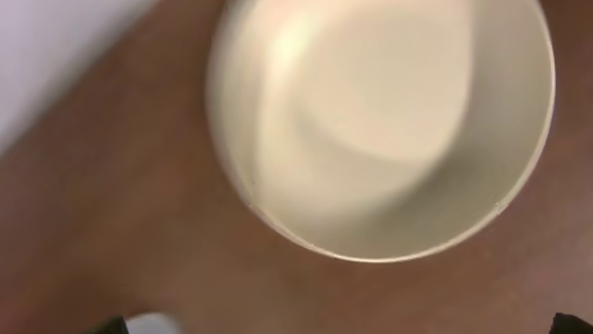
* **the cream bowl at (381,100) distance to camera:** 28.7 centimeters
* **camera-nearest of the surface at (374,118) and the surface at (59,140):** the surface at (374,118)
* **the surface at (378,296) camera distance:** 29.0 centimeters
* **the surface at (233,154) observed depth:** 27.6 centimeters
